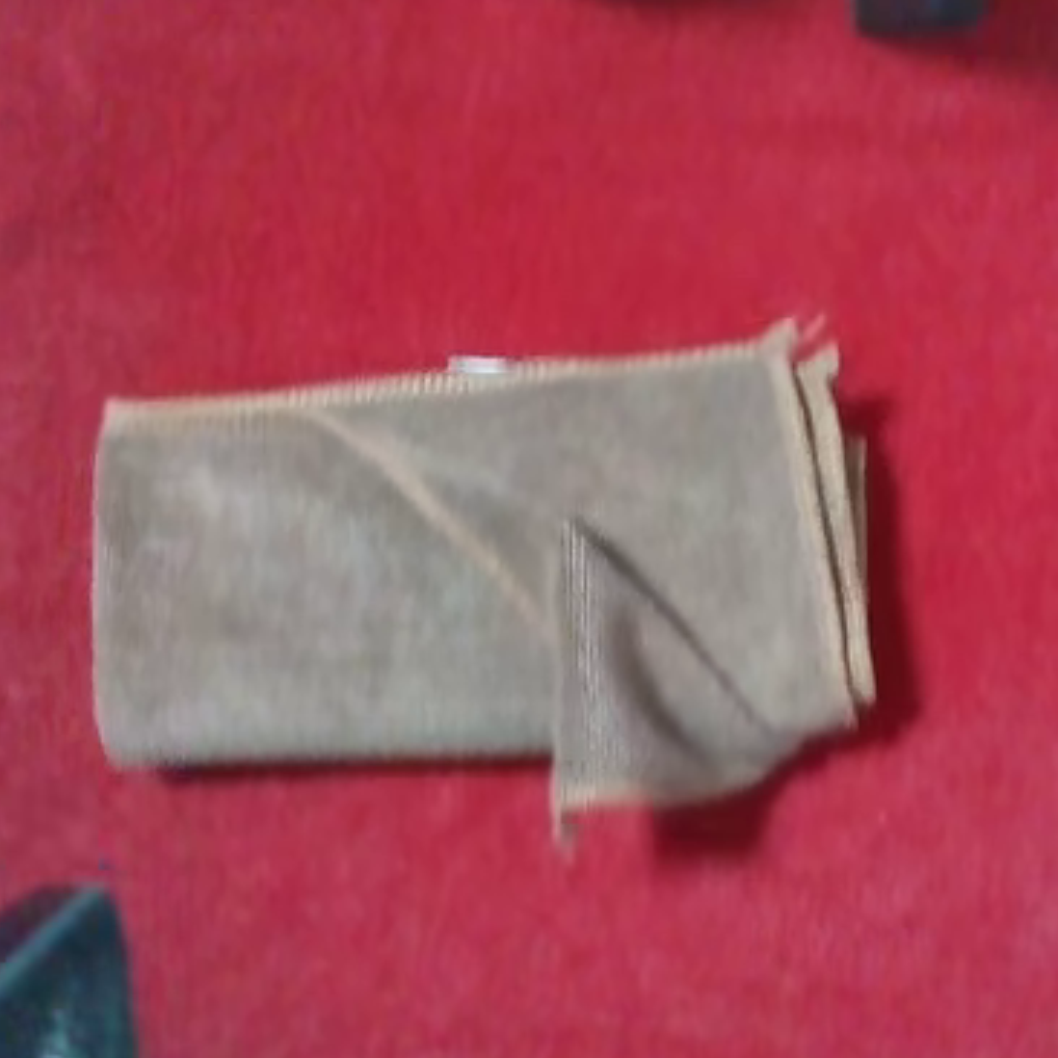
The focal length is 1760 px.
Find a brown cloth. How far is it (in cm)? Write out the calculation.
Pixel: (472, 562)
Opposite edges: (94, 646), (866, 557)
Size in pixels = √((866 − 94)² + (646 − 557)²) = 777 px
Actual size ≈ 17.6 cm
Depth = focal length × actual size / size in pixels = 1760 × 17.6 / 777 = 39.9 cm
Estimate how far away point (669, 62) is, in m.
0.438
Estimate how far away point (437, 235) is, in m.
0.434
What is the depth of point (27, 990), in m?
0.098
